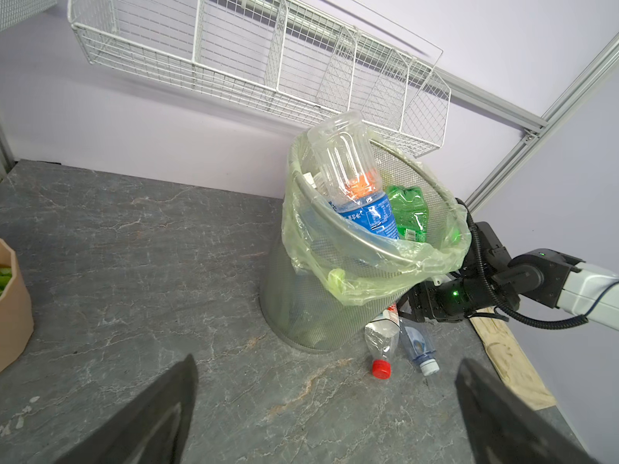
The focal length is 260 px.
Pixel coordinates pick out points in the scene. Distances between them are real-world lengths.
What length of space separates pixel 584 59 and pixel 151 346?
1068 millimetres

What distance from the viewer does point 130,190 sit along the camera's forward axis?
0.56m

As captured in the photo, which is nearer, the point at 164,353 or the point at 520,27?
the point at 164,353

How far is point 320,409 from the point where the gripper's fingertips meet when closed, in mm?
382

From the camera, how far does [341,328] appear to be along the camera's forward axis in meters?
0.40

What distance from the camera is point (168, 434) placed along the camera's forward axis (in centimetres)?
8.5

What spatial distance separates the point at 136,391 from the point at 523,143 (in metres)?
1.03

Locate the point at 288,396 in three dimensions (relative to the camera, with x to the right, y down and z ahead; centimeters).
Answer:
(-3.1, 23.8, 41.0)

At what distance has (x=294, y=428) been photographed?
385mm

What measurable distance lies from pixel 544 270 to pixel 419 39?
454 millimetres

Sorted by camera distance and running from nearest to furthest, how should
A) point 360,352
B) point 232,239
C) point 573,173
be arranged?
point 360,352
point 232,239
point 573,173

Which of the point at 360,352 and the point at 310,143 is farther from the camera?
the point at 360,352

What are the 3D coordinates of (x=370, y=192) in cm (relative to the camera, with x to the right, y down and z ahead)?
(7.2, -4.4, 30.3)

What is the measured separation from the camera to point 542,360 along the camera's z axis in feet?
2.11

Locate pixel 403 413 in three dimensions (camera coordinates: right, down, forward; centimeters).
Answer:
(16.5, 29.6, 45.4)

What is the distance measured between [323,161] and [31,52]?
0.51 metres

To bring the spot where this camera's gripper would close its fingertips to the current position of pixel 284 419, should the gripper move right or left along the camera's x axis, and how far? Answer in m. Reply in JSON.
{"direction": "left", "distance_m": 0.038}

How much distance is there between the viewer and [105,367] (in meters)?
0.36

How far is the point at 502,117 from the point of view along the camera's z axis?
0.65 meters

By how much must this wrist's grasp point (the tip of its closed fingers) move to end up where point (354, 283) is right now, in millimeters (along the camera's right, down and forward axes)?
(47, 3, 194)

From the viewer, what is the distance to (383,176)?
0.47 meters

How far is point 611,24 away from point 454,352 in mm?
775

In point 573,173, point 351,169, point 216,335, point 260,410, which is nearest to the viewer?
point 351,169

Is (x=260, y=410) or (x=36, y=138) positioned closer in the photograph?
(x=260, y=410)

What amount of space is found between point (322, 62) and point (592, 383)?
871 mm

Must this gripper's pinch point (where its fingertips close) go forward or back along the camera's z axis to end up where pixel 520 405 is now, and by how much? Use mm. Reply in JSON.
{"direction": "back", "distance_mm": 26}

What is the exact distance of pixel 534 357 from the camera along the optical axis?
2.167 feet
